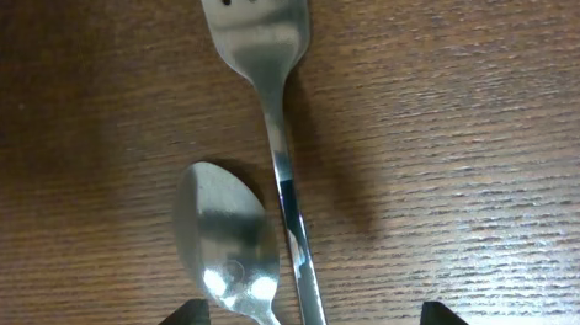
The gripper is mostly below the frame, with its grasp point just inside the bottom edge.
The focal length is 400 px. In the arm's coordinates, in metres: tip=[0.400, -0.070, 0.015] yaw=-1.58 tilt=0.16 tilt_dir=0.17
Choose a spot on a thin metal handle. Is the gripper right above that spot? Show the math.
Thin metal handle: pixel (315, 323)
Where the gripper would land: (312, 269)
Gap right in the picture ≈ 0.001 m
Gap up in the picture ≈ -0.018 m
Picture right, in the arm's axes = (cos(yaw), sin(yaw)) = (cos(-1.58), sin(-1.58)) = (-0.009, -1.000)
Picture up, in the arm's axes = (-sin(yaw), cos(yaw)) = (1.000, -0.009)
Move = gap right × picture right + gap up × picture up = 0.001 × (-0.009, -1.000) + (-0.018) × (1.000, -0.009) = (-0.018, -0.001) m
Goal = tip + move = (0.400, -0.070) + (-0.018, -0.001) = (0.382, -0.071) m
Distance to move = √((-0.018)² + (-0.001)²) = 0.018 m
Lined up (within 0.02 m)? 0.018 < 0.02, so yes
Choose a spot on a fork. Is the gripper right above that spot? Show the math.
Fork: pixel (257, 26)
Where the gripper would land: (312, 269)
Gap right in the picture ≈ -0.014 m
Gap up in the picture ≈ 0.068 m
Picture right, in the arm's axes = (cos(yaw), sin(yaw)) = (cos(-1.58), sin(-1.58)) = (-0.009, -1.000)
Picture up, in the arm's axes = (-sin(yaw), cos(yaw)) = (1.000, -0.009)
Move = gap right × picture right + gap up × picture up = -0.014 × (-0.009, -1.000) + 0.068 × (1.000, -0.009) = (0.068, 0.013) m
Goal = tip + move = (0.400, -0.070) + (0.068, 0.013) = (0.468, -0.057) m
Distance to move = √(0.068² + 0.013²) = 0.069 m
Lined up (within 0.02 m)? 0.069 ≥ 0.02, so no
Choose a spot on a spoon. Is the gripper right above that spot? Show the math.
Spoon: pixel (228, 250)
Where the gripper would land: (312, 269)
Gap right in the picture ≈ -0.024 m
Gap up in the picture ≈ 0.006 m
Picture right, in the arm's axes = (cos(yaw), sin(yaw)) = (cos(-1.58), sin(-1.58)) = (-0.009, -1.000)
Picture up, in the arm's axes = (-sin(yaw), cos(yaw)) = (1.000, -0.009)
Move = gap right × picture right + gap up × picture up = -0.024 × (-0.009, -1.000) + 0.006 × (1.000, -0.009) = (0.006, 0.024) m
Goal = tip + move = (0.400, -0.070) + (0.006, 0.024) = (0.406, -0.046) m
Distance to move = √(0.006² + 0.024²) = 0.025 m
Lined up (within 0.02 m)? 0.025 ≥ 0.02, so no
